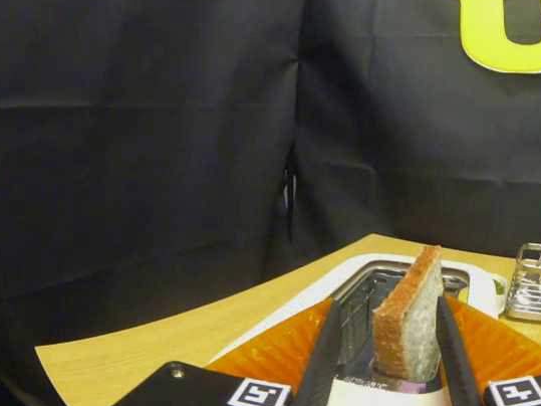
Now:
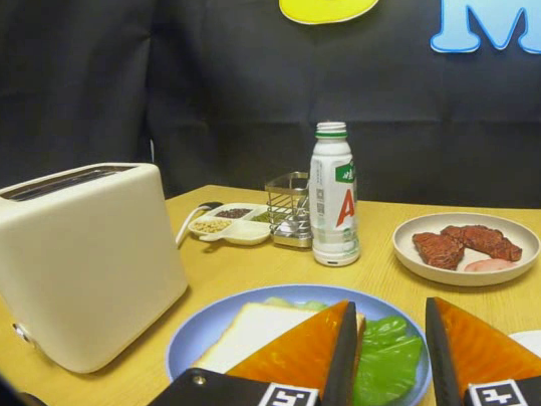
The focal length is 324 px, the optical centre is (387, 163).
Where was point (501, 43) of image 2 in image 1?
out of view
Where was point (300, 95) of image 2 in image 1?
[494, 151]
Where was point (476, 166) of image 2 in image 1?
out of view
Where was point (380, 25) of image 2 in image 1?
out of view
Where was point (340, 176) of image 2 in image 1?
out of view
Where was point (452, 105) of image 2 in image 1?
out of view
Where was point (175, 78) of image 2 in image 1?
[333, 114]
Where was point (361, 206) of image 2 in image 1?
out of view
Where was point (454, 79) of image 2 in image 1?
out of view
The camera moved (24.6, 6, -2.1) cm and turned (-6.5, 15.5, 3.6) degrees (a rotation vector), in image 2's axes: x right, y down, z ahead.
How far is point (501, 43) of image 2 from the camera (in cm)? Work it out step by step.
Same point in image 1: out of view, so can't triangulate
Depth ≈ 63.6 cm
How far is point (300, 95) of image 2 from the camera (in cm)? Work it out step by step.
Same point in image 1: (494, 151)
Lens distortion: too large to triangulate
Depth ≈ 71.1 cm
